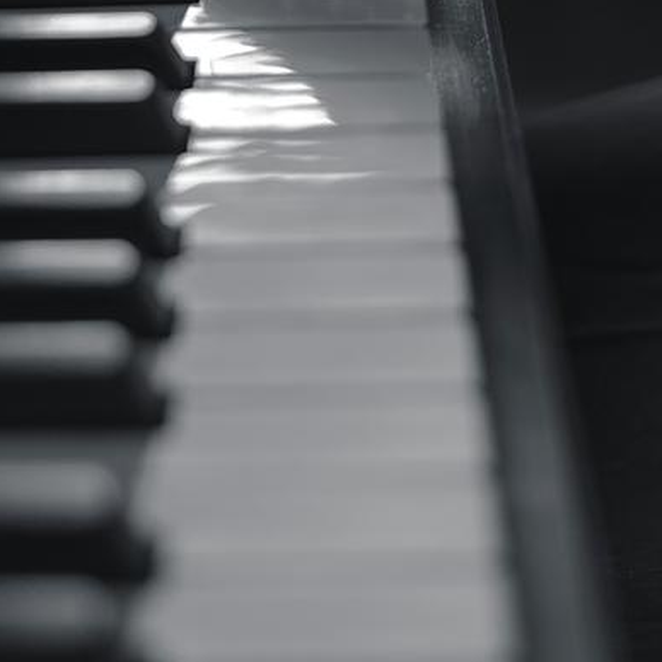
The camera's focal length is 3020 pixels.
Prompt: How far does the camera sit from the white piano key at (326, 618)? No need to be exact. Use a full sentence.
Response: From where the picture was taken, the white piano key at (326, 618) is about 18 inches away.

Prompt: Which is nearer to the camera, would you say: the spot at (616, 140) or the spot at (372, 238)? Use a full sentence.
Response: Between the spot at (616, 140) and the spot at (372, 238), the one closer to the camera is the spot at (372, 238).

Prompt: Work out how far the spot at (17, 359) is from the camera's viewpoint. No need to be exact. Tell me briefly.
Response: The spot at (17, 359) sits 19 inches from the camera.

